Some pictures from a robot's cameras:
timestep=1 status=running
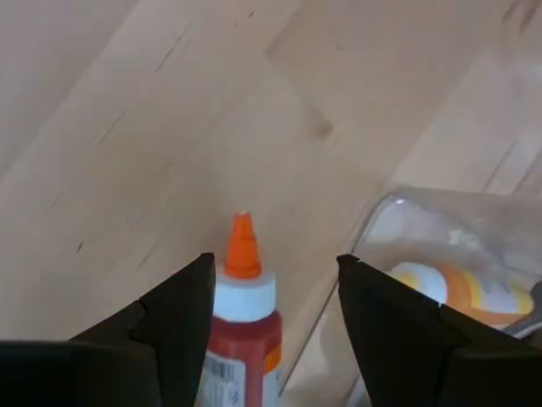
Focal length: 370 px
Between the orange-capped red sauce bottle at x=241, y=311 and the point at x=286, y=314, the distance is 2 in.
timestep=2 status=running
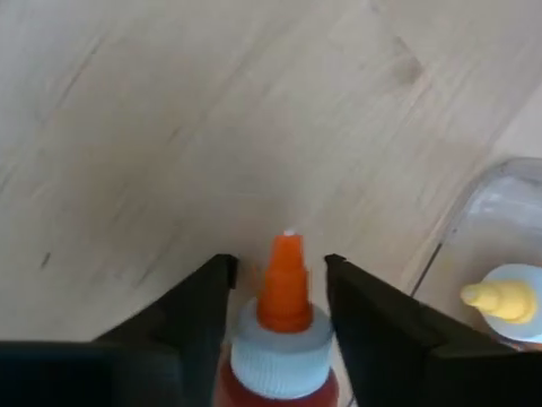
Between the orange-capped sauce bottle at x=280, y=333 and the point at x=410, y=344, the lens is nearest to the point at x=410, y=344.
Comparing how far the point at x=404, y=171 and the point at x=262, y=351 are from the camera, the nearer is the point at x=262, y=351.
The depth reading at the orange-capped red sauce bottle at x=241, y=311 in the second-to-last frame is 5 in.
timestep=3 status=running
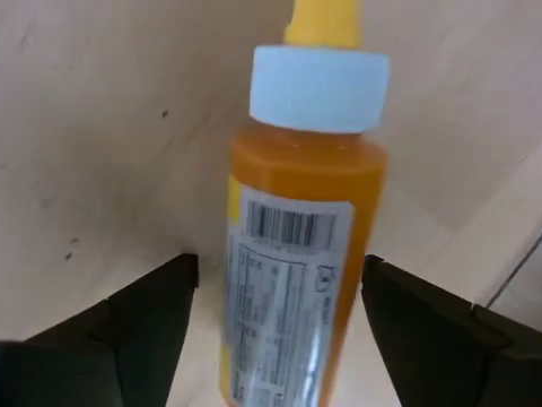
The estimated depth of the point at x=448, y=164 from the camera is 5 in.
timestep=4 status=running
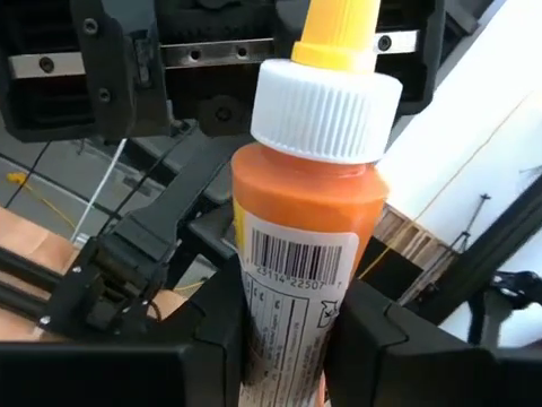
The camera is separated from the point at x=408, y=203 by 132 in.
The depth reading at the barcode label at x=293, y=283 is 3 in.
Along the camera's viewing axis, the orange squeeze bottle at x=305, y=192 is 3 in out.
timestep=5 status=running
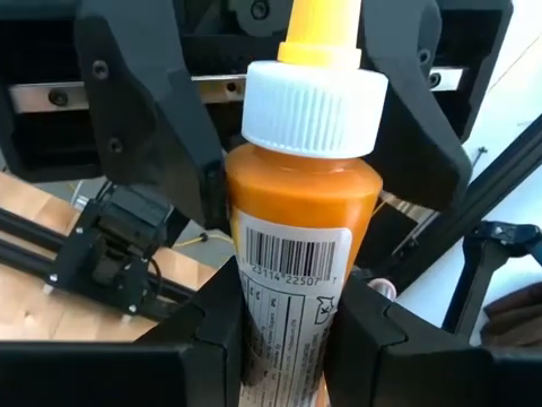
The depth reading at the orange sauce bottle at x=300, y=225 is 3 in.
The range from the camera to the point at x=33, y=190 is 22 in.
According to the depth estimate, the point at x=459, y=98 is 6 in from the camera.
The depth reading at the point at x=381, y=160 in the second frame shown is 4 in.
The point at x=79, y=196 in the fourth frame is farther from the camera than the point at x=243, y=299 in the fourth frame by 80 in.
